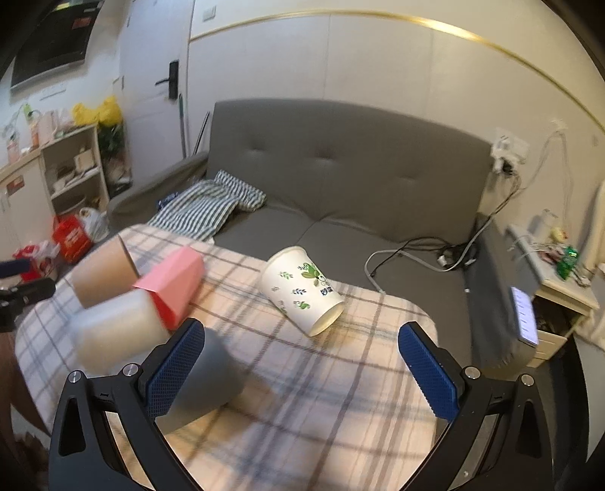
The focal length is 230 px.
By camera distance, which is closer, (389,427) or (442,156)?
(389,427)

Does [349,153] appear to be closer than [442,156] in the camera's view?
No

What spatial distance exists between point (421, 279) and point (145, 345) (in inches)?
26.77

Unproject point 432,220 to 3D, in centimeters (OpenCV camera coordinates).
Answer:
(44.4, -11.5, 71.1)

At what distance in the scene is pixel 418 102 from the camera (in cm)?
63.5

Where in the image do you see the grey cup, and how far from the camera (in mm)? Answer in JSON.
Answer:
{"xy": [206, 377], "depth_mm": 141}

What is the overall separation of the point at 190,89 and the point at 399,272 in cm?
133.7

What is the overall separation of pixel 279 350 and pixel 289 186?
738 millimetres

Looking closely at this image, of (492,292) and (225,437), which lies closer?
(225,437)

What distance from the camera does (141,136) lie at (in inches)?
49.19

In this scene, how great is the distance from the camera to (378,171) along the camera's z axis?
2.359 ft

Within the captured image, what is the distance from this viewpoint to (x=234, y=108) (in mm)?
822

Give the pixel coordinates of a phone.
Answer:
[523,315]

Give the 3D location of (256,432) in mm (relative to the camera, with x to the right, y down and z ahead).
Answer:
(-40, 154, 155)

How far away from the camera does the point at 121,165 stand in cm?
145.8

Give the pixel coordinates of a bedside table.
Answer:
[556, 286]

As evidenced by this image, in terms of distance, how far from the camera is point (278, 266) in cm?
24.3

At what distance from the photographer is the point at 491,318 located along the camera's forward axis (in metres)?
0.424

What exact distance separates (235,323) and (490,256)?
686 millimetres

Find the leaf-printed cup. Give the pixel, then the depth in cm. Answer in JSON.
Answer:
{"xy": [302, 289], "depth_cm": 22.8}

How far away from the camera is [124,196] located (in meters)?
0.686
